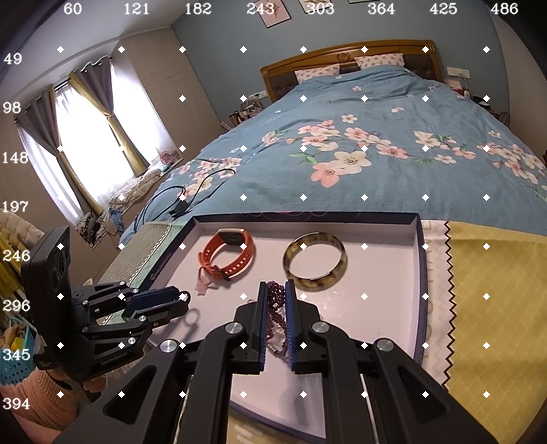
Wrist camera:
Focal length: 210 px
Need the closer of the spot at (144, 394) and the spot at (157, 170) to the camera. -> spot at (144, 394)
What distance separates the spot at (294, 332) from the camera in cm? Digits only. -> 7.6
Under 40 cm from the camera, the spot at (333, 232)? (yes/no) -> Yes
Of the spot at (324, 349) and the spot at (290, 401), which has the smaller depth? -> spot at (324, 349)
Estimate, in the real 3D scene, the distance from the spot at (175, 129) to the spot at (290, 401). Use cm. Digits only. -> 267.5
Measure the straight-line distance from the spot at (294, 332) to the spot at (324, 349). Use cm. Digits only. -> 1.4
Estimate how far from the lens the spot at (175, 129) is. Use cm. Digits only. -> 206.1
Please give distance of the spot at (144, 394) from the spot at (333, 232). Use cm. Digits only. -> 20.4
